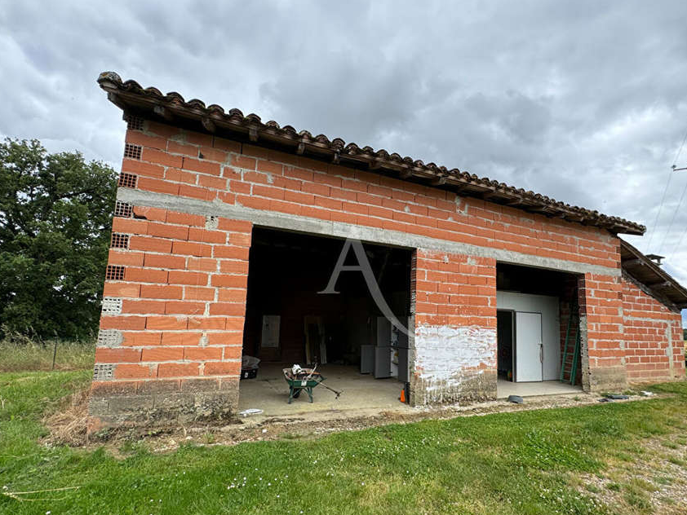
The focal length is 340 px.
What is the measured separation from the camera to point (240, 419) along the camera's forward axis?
4417 millimetres

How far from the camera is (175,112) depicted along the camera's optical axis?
439 centimetres

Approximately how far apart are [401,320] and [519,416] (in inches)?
174

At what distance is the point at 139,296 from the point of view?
13.5 feet

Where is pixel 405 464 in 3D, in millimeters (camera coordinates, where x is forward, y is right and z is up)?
(3034, 593, -1953)

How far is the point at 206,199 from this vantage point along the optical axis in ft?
15.1

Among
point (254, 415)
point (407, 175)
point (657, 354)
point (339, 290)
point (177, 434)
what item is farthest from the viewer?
point (339, 290)

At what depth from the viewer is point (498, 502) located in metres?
2.35

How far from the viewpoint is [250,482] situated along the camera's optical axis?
2702mm

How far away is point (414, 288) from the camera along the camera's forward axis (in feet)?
18.1

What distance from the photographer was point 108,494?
8.46 feet

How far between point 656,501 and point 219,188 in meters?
5.49

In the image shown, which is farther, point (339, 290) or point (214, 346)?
point (339, 290)

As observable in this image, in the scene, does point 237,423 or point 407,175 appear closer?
point 237,423

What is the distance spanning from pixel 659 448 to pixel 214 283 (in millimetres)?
5684

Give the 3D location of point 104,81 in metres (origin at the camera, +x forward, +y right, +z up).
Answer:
(4.10, -2.50, 1.85)

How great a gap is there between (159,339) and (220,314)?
70 centimetres

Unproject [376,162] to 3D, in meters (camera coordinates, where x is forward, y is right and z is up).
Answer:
(5.18, 0.53, 1.39)

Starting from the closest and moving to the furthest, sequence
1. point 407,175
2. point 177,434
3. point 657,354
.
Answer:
1. point 177,434
2. point 407,175
3. point 657,354

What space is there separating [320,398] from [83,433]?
322 centimetres

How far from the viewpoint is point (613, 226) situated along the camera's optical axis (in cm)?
718

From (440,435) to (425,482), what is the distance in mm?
1286

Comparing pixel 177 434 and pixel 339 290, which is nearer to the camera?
pixel 177 434
